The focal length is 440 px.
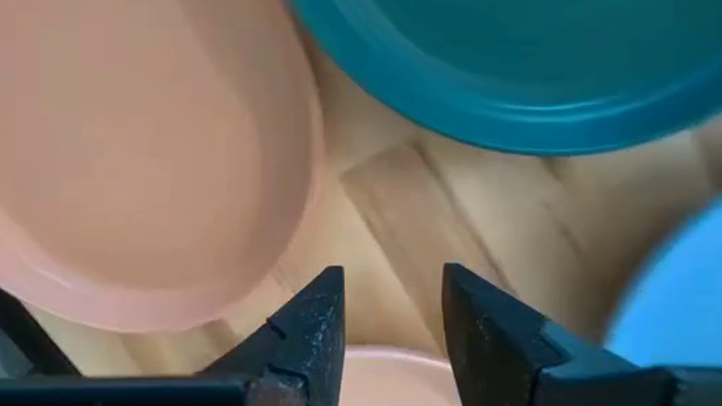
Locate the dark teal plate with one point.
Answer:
[536, 44]

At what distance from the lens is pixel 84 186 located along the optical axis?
0.206 metres

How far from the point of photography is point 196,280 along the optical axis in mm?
216

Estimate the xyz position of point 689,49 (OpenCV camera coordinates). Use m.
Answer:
(0.111, -0.052, 0.151)

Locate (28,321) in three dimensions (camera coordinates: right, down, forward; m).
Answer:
(-0.181, 0.065, 0.234)

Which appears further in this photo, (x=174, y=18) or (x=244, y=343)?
(x=174, y=18)

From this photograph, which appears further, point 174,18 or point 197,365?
point 197,365

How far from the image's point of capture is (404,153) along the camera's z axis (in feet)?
0.616

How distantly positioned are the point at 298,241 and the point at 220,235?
3.7 centimetres

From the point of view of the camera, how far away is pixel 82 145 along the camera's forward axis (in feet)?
0.656

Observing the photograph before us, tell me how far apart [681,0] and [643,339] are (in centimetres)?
13.1

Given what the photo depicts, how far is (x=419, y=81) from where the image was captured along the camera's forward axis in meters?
0.156

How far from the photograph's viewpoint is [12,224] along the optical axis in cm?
21.6

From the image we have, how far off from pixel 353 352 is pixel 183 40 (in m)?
0.157

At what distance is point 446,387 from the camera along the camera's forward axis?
22.2 centimetres

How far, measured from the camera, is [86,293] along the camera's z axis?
0.225m

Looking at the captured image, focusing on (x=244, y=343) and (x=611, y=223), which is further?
(x=611, y=223)

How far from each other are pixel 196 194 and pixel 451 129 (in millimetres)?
120

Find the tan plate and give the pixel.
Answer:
(112, 140)
